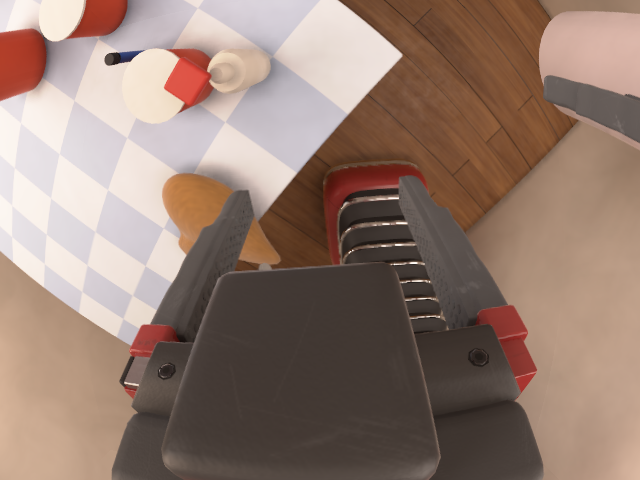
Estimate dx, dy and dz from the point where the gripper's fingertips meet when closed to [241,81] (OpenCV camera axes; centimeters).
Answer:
(-11.0, -19.2, 21.0)

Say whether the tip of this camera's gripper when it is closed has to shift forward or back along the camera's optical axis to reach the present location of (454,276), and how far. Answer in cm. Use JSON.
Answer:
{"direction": "back", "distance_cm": 7.6}

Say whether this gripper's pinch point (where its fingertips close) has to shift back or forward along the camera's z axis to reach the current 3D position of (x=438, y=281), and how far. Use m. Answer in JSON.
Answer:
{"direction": "back", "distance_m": 0.063}

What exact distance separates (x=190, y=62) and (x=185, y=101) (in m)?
0.049

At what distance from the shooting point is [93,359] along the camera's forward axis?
1.540m

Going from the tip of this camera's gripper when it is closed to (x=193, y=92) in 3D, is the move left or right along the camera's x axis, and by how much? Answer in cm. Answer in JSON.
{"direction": "left", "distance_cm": 15.5}

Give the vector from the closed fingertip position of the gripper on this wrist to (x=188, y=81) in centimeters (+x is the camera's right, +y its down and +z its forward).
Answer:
(-16.0, -16.6, 14.9)

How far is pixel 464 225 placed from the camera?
5.079 feet

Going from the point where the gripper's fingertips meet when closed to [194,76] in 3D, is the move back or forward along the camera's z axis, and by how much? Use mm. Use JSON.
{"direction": "forward", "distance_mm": 146}

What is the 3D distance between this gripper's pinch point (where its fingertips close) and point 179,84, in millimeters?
282

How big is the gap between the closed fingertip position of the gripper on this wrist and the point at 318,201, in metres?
1.330

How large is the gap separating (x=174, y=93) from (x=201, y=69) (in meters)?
0.046

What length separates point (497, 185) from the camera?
1409 millimetres

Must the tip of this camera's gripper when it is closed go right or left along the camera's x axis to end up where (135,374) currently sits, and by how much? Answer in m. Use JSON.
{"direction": "left", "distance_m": 0.052}

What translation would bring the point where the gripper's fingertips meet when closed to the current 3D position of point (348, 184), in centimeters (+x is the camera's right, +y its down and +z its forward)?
(10.9, -19.3, 103.1)

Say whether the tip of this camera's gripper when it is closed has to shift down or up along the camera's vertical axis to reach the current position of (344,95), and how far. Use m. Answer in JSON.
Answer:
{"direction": "up", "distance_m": 0.251}

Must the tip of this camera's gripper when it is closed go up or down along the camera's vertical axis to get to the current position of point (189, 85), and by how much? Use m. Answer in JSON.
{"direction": "up", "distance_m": 0.162}

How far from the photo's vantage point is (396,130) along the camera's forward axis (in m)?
1.282

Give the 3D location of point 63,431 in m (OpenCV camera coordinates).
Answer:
(-1.467, 1.095, 1.094)

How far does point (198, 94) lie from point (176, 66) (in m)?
0.047
